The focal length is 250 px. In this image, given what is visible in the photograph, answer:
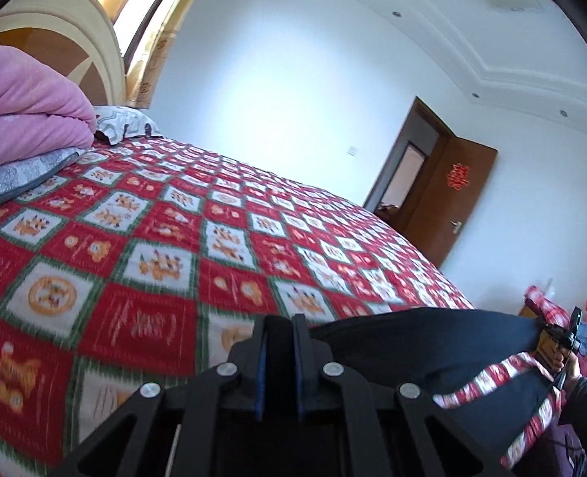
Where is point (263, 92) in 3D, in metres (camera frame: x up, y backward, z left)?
(1.345, -2.003, 0.258)

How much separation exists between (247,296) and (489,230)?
2818 millimetres

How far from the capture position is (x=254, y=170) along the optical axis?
4.154ft

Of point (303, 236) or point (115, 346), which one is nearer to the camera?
point (115, 346)

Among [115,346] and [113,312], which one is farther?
[113,312]

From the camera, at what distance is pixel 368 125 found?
2411mm

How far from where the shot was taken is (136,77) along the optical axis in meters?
1.092

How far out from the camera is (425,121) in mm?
2723

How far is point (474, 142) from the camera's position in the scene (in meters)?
2.333

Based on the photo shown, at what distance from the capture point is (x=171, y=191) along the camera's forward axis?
18.57 inches

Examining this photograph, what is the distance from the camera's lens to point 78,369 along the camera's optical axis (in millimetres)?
107

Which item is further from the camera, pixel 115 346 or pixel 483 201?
pixel 483 201

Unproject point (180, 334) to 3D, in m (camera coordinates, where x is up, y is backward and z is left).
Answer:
(-0.082, -0.188, 0.097)

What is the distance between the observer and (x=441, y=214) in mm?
2659

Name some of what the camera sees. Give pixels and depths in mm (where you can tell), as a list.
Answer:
- bedspread (123,245): 252 mm
- dark pants (429,334)

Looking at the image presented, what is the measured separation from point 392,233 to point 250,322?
46.40 inches

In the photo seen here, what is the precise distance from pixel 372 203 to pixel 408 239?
68.72 inches

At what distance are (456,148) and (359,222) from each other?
2.525m
